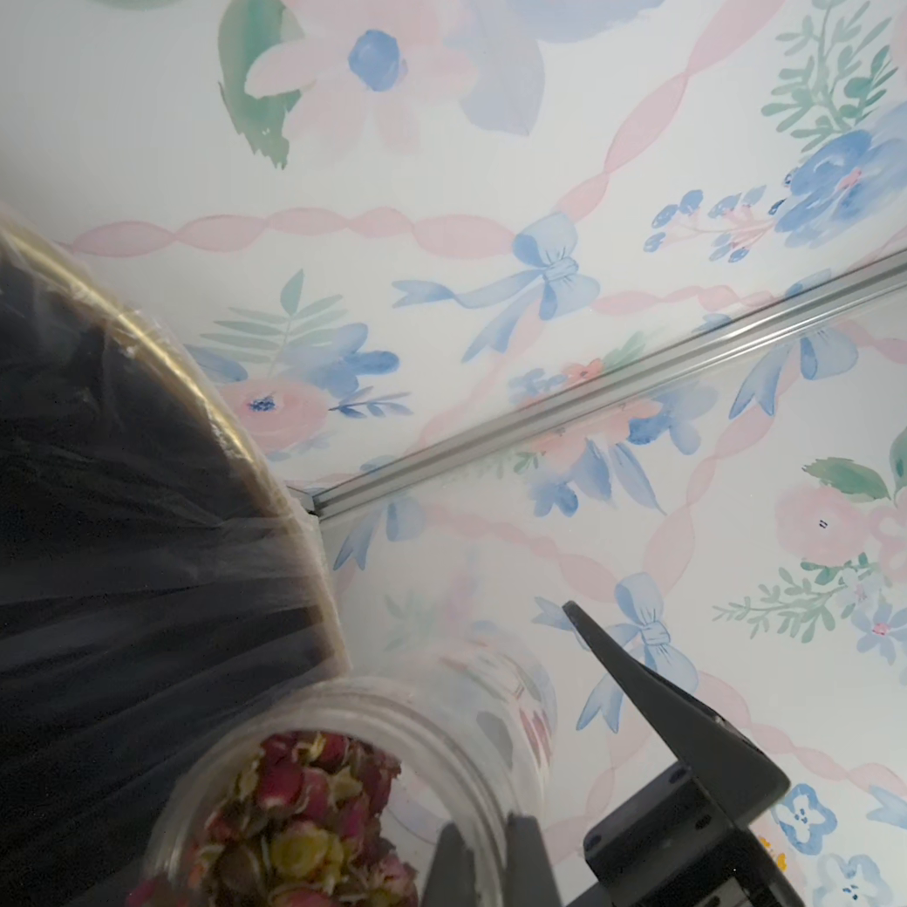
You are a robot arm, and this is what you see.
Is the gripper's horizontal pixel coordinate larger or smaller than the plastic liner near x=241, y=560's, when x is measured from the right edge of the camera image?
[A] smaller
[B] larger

A

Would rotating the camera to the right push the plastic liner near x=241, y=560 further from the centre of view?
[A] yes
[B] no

A

